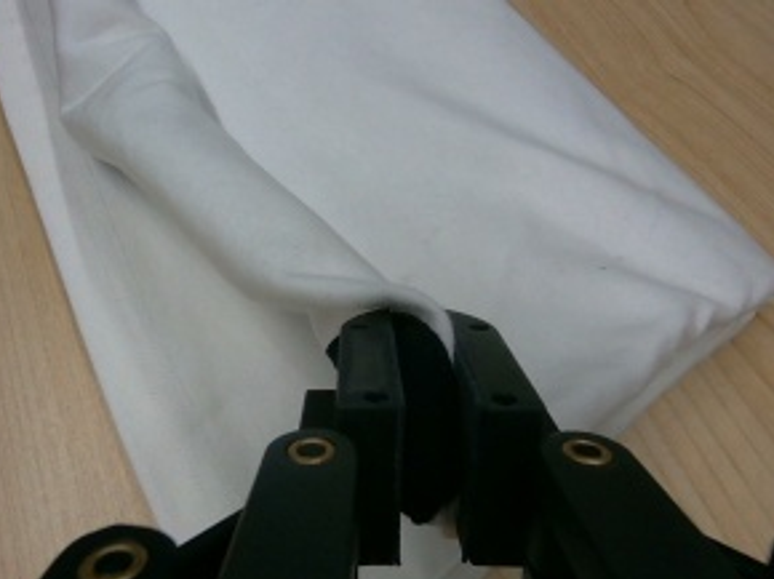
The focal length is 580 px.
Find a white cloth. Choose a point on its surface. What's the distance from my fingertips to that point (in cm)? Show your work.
Where the fingertips would meet: pixel (405, 364), depth ~ 11.2 cm
White cloth: pixel (382, 148), depth ~ 19.7 cm
Ahead = object depth - fingertip depth = 19.7 - 11.2 = 8.5 cm
Right of the fingertips ~ -0.1 cm
Down from the fingertips ~ -6.7 cm
Total distance = sqrt(ahead**2 + right**2 + down**2) = sqrt(8.5**2 + (-0.1)**2 + (-6.7)**2) = 10.8 cm
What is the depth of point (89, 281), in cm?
16.8
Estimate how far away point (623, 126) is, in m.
0.205
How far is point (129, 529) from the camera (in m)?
0.061
